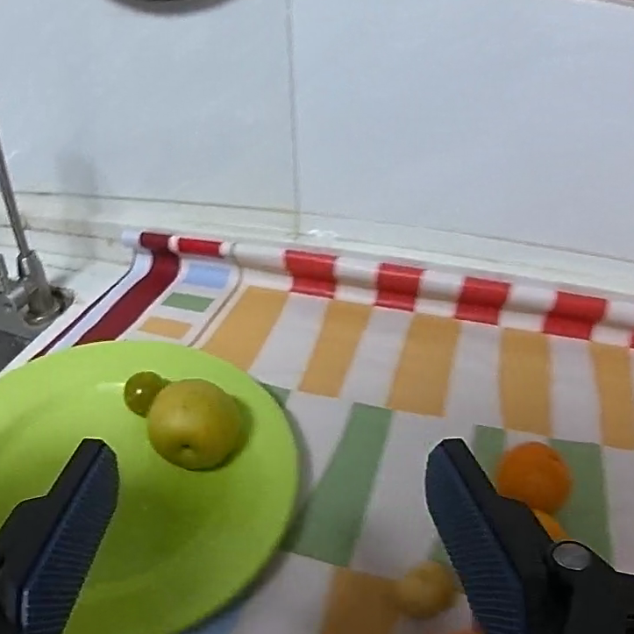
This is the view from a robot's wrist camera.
**Is the yellow-green pear-like fruit near x=196, y=424 wider than a width of 2 centimeters? (Y/N)**
Y

**Determine whether the yellow-green pear-like fruit near x=196, y=424 must move left or right to become horizontally centred in the image.**
right

